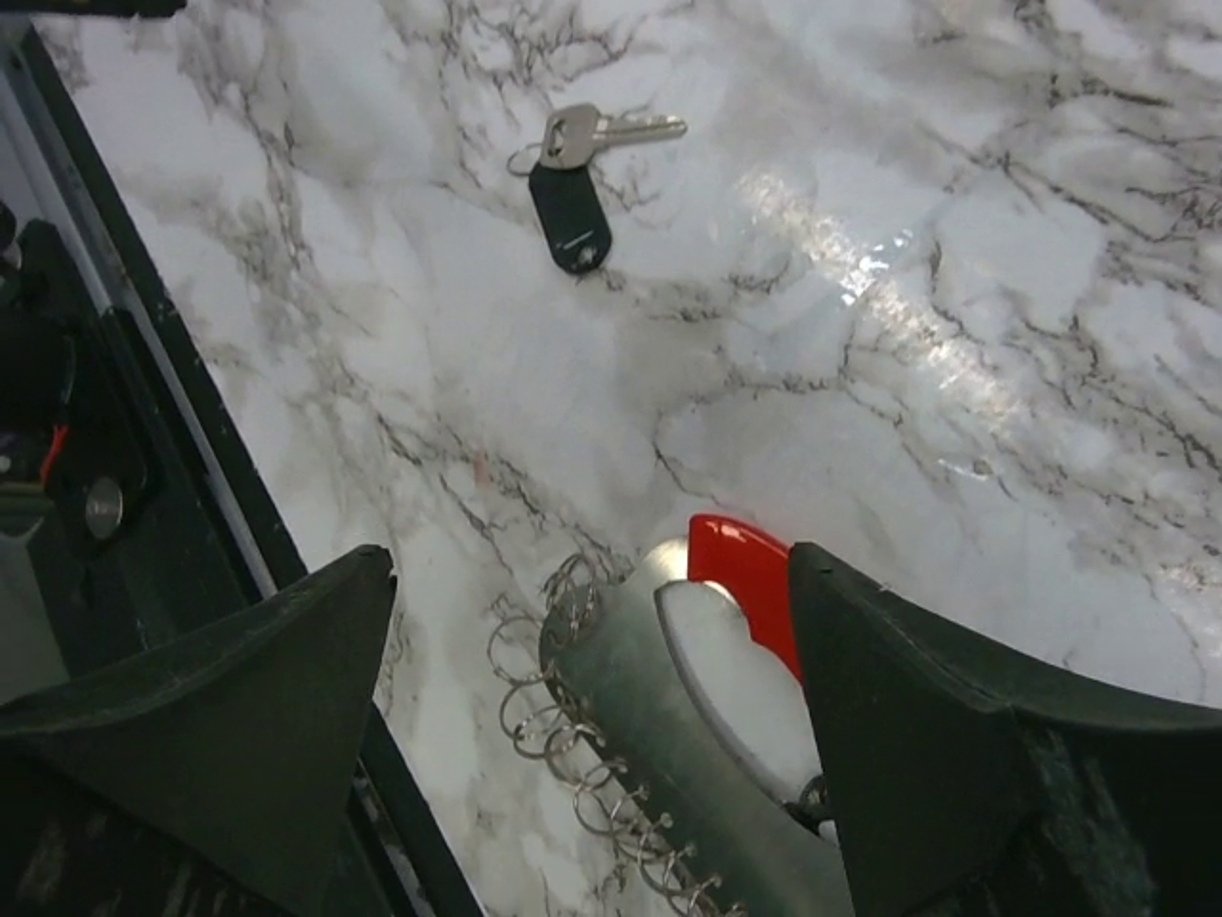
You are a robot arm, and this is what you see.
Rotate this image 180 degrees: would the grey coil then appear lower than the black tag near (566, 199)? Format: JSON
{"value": "no"}

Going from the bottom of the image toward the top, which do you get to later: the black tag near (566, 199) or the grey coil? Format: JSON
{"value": "the black tag"}

